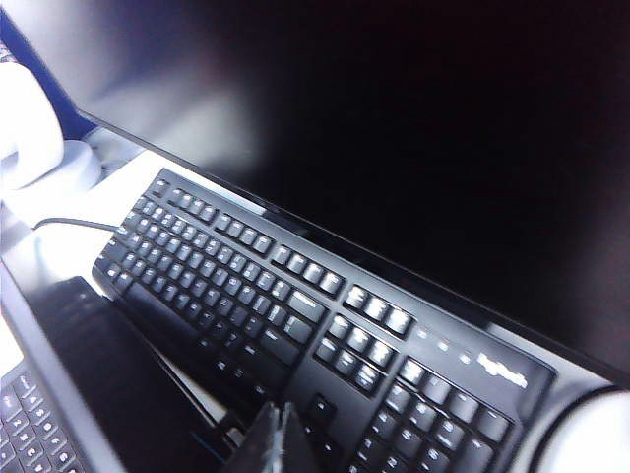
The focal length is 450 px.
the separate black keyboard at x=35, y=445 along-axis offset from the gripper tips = 15.2cm
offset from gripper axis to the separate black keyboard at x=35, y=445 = 22.4cm left, 25.2cm down
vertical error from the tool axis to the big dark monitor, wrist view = 2.9cm up
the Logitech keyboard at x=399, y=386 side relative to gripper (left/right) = right
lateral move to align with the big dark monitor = 5.3cm right
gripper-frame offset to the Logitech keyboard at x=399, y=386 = 6.0cm right, 16.9cm down, 14.9cm forward
